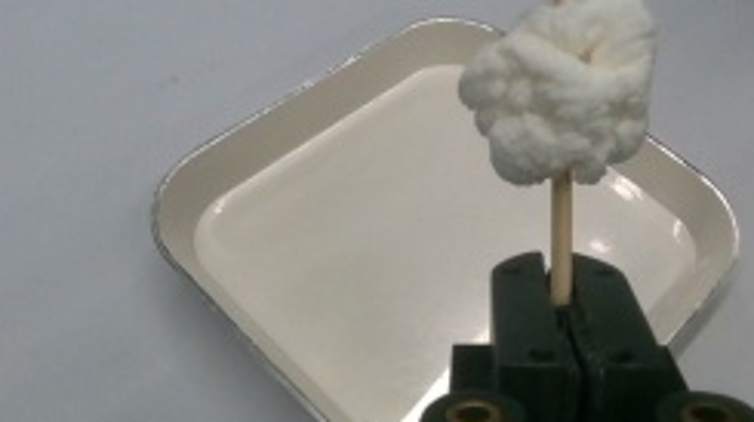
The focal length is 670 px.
If this image were a map with north pointing down, which of the thin wooden skewer @ (567,263) or the fluffy white marshmallow @ (558,78) would lie further north?
(1) the thin wooden skewer
(2) the fluffy white marshmallow
Answer:
1
If the image is revealed gradually from the bottom up, which of the fluffy white marshmallow @ (558,78) or the thin wooden skewer @ (567,263) appears last?
(1) the fluffy white marshmallow
(2) the thin wooden skewer
Answer:
1
A puck slides from the thin wooden skewer @ (567,263) horizontally toward the left border of the image. Will it go over the image's central vertical line?
(1) yes
(2) no
Answer:
1
